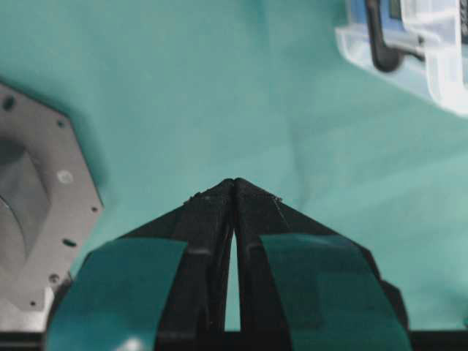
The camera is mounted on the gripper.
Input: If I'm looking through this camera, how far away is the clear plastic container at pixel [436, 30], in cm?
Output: Close to 24.8 centimetres.
